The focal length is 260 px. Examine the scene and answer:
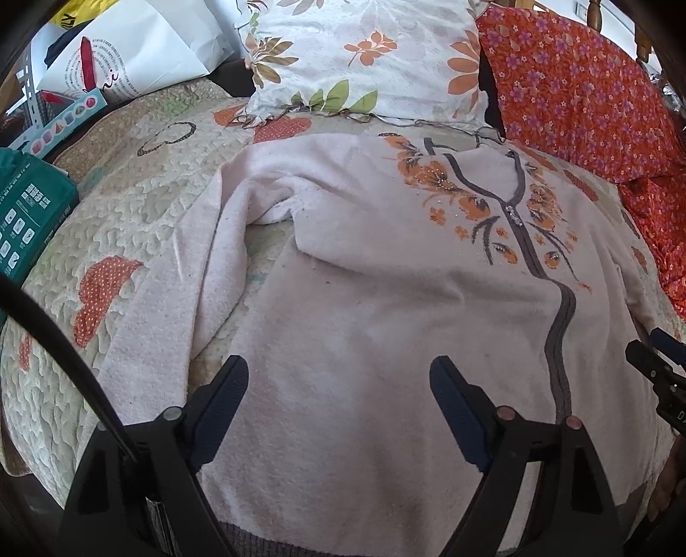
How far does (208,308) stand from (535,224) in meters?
0.313

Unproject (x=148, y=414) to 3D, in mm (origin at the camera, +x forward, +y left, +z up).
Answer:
(107, 108, -72)

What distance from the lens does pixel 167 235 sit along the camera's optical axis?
0.198 metres

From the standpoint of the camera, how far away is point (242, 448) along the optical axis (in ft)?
0.370

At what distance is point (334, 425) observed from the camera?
0.125m

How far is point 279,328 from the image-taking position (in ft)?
0.522

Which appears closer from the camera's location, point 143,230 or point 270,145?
point 143,230

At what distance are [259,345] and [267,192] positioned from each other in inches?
5.27

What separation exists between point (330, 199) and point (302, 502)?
208mm

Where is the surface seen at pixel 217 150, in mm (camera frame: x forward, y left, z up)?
(288, 161, 181)

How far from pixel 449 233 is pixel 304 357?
15.6 centimetres

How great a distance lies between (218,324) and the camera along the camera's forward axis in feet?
0.511

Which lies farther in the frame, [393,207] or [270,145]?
[270,145]

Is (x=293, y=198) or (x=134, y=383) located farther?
(x=293, y=198)

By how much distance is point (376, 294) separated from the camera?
17.9 cm

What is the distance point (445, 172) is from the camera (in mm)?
257

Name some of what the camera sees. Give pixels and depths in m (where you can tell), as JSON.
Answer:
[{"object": "white paper bag", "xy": [128, 56]}, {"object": "floral pillow", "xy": [365, 59]}, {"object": "quilted bed cover", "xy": [128, 205], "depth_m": 0.223}, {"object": "green box", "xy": [30, 210]}]

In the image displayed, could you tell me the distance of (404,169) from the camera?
0.260 metres
